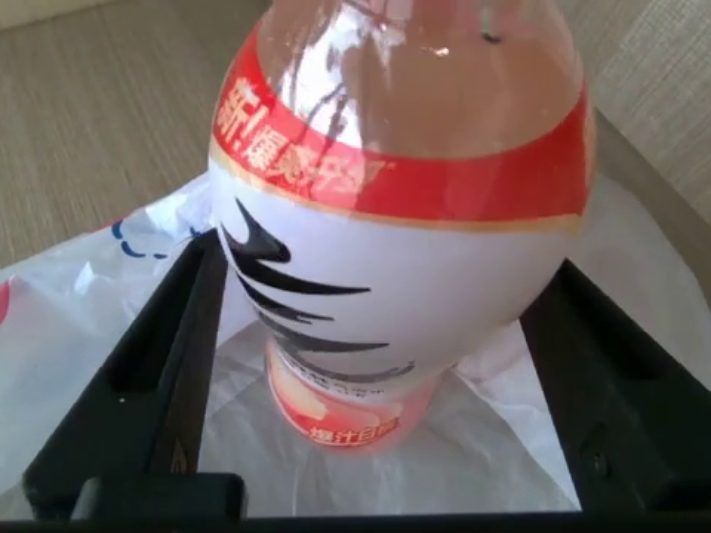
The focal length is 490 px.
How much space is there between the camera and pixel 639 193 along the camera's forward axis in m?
0.270

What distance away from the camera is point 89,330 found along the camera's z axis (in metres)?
0.186

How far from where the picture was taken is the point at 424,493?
192 millimetres

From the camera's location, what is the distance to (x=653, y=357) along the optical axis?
3.49 inches

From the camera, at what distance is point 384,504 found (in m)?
0.188

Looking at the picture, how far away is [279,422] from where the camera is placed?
0.673ft

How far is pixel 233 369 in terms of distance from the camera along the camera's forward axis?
8.19 inches
